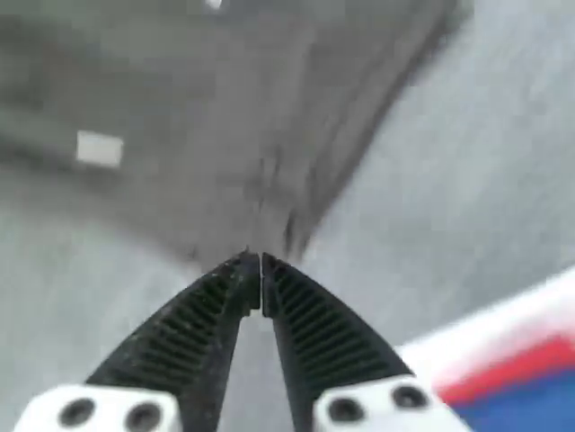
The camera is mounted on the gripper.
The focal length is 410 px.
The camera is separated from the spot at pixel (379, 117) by 18.1 centimeters.
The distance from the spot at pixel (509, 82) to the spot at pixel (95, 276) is 21.1 centimeters.
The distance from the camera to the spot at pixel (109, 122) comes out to 17.5 centimeters.
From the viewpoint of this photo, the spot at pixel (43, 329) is 20.9 centimeters away.
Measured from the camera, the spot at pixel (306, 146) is 18.3 centimeters away.
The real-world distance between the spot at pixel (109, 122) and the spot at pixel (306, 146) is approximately 8.6 centimeters.
